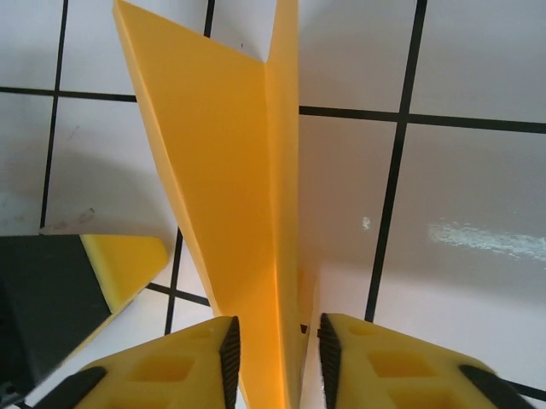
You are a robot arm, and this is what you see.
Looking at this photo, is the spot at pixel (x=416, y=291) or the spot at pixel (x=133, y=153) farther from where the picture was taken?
The spot at pixel (x=133, y=153)
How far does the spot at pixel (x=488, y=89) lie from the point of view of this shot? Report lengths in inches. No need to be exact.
5 inches
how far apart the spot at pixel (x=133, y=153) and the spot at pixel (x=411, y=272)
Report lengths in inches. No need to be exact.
6 inches
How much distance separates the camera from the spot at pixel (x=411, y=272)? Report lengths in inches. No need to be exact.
6 inches
